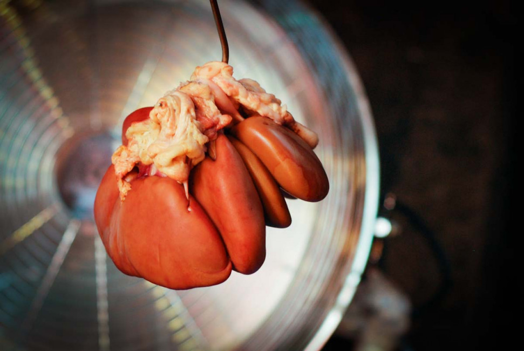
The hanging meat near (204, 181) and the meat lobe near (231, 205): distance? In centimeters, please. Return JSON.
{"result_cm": 3.2}
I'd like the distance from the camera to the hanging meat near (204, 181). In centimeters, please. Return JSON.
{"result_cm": 64.9}
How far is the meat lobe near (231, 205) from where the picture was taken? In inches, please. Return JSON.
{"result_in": 25.3}
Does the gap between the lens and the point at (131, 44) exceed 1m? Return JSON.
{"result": false}
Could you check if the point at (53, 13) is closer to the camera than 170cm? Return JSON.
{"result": true}
